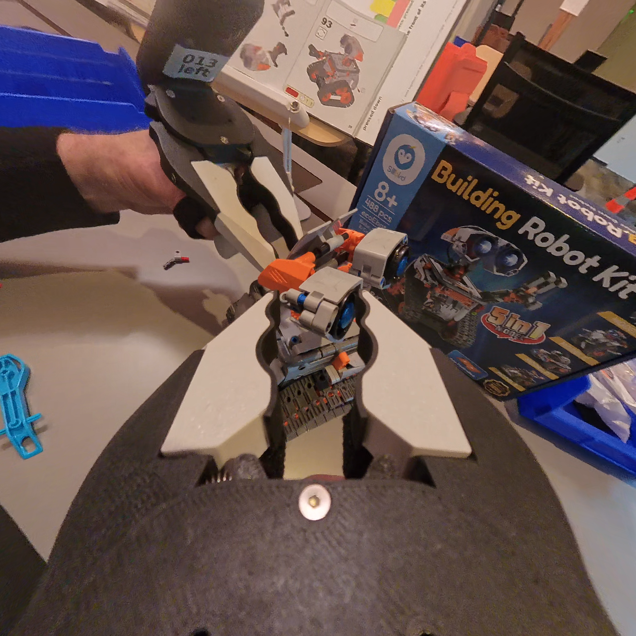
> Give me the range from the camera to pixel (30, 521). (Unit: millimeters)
Approximately 195 mm.
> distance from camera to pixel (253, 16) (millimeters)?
That's 157 mm.
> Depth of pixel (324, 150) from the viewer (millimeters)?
I'd estimate 2206 mm.
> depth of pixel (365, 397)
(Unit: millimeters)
Looks like 75 mm.
